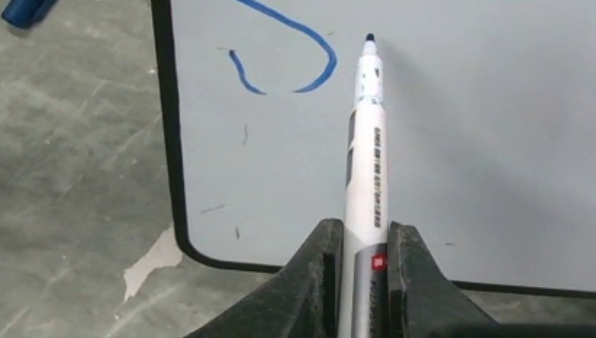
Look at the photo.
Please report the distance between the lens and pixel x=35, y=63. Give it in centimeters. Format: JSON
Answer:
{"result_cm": 33.4}
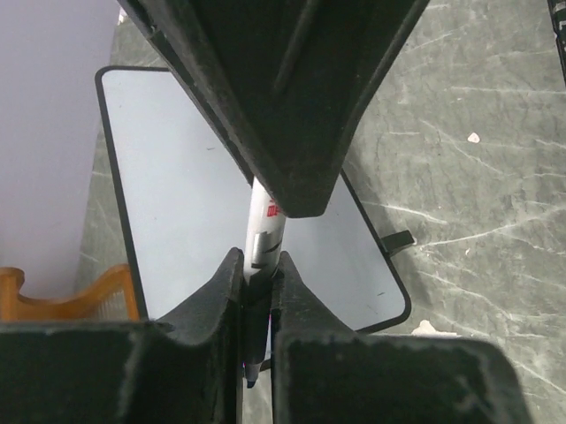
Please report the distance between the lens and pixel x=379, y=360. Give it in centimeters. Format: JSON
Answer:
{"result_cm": 3.3}
